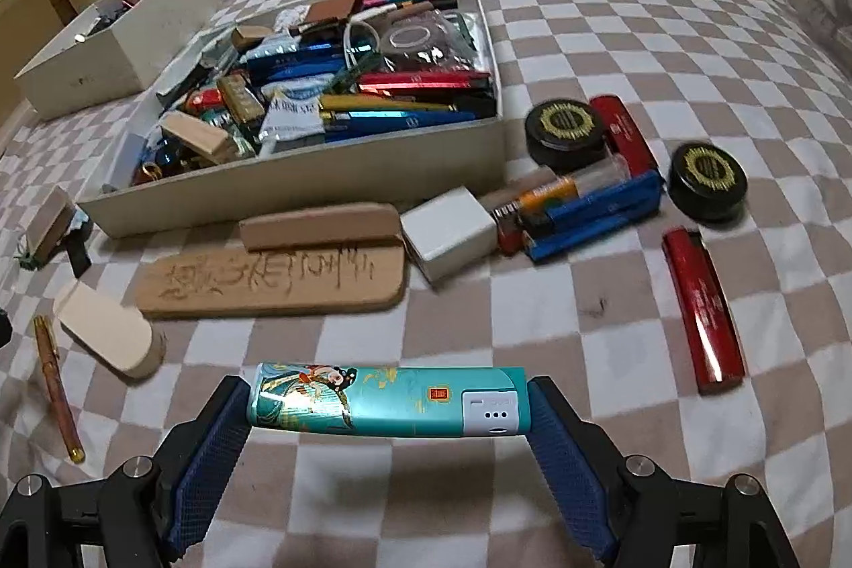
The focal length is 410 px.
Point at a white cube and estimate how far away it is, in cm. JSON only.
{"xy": [452, 241], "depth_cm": 18.6}
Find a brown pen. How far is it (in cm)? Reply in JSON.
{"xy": [59, 388], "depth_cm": 20.1}
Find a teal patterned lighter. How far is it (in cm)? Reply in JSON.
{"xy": [388, 401], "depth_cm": 10.3}
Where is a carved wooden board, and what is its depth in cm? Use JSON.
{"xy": [277, 285], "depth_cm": 20.8}
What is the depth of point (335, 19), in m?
0.268
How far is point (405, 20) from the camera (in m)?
0.278
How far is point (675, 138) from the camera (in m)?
0.203
